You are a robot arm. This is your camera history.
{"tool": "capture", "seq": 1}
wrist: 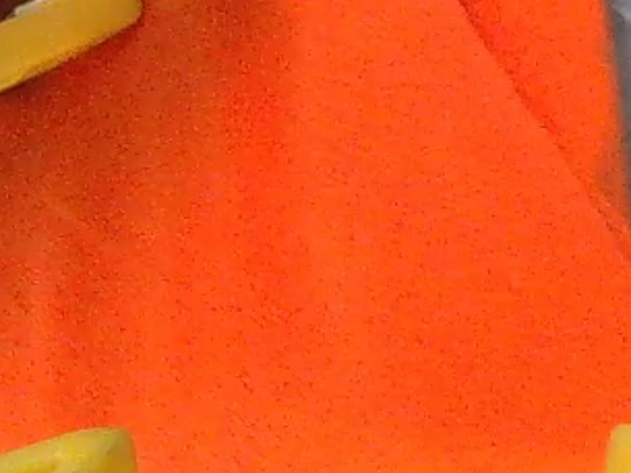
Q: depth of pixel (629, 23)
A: 0.165 m
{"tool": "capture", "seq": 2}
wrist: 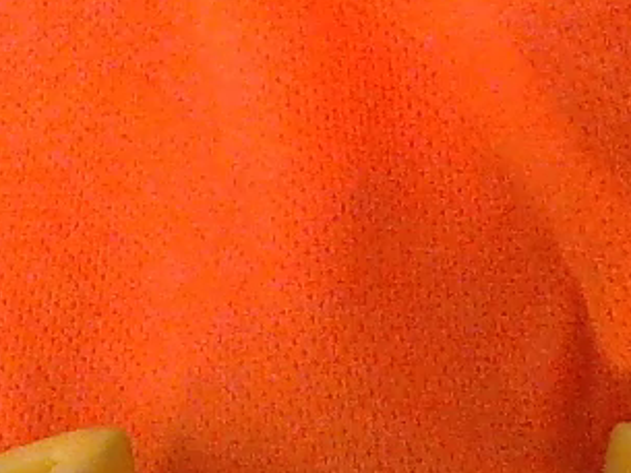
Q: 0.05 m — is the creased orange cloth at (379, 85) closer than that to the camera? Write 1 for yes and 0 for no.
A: 0
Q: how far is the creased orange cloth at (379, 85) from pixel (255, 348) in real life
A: 0.038 m
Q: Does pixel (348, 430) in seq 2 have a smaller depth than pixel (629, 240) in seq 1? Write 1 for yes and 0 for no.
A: 1
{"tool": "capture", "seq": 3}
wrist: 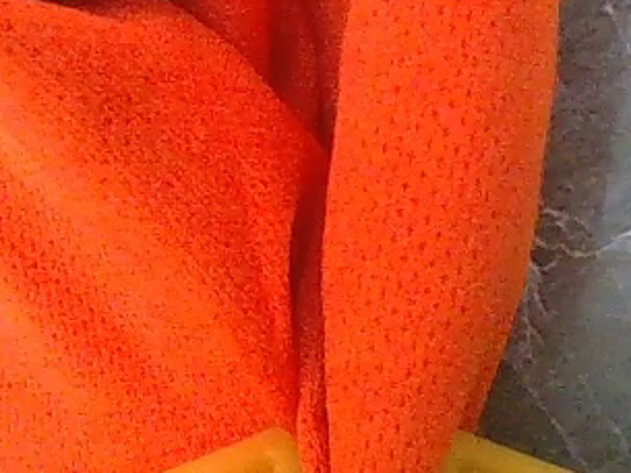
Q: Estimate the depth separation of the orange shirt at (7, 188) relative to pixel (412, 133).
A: 0.023 m
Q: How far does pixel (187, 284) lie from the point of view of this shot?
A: 0.091 m
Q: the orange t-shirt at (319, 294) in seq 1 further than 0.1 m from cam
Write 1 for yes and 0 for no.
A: 1
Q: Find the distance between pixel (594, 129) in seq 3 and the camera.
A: 0.087 m
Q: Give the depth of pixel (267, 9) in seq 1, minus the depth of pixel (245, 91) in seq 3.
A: 0.108 m
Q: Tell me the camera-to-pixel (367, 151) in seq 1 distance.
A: 0.178 m
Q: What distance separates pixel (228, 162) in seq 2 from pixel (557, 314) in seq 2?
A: 0.048 m
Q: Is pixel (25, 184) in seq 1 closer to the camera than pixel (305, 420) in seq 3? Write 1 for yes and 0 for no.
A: 0
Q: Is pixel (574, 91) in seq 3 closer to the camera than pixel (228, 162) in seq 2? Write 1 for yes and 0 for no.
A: 1
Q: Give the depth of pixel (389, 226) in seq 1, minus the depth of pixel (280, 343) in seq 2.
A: 0.070 m
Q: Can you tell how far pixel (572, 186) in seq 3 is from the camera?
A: 0.089 m
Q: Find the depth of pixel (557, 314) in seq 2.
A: 0.099 m
